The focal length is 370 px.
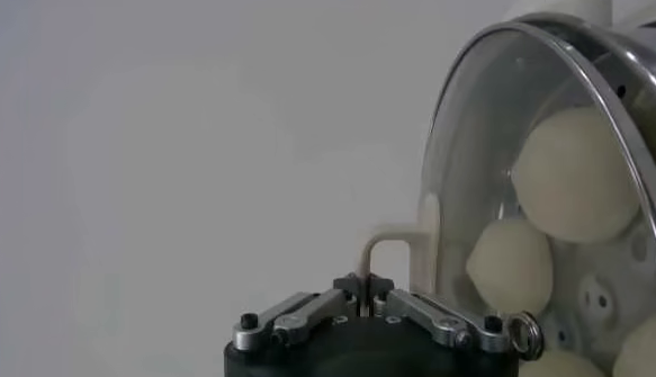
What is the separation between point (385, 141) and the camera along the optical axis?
497 millimetres

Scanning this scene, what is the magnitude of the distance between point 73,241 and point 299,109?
369 mm

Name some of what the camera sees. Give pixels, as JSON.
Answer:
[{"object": "glass lid", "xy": [430, 247]}]

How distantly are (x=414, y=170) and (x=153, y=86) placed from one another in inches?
14.63

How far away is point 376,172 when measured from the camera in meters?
0.498

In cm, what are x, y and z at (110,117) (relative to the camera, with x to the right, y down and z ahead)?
(-29.8, -9.7, 51.8)

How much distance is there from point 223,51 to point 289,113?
12.1 centimetres

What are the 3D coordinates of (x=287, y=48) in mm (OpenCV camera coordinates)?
(-53, -185, 500)

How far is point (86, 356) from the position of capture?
534mm

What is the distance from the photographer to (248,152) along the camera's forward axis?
1.654 feet

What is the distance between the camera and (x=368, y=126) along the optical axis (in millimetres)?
497

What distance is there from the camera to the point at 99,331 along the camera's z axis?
0.531 m

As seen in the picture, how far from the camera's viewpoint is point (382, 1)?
1.625 ft

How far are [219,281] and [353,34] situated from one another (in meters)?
0.380

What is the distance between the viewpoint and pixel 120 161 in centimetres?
51.9
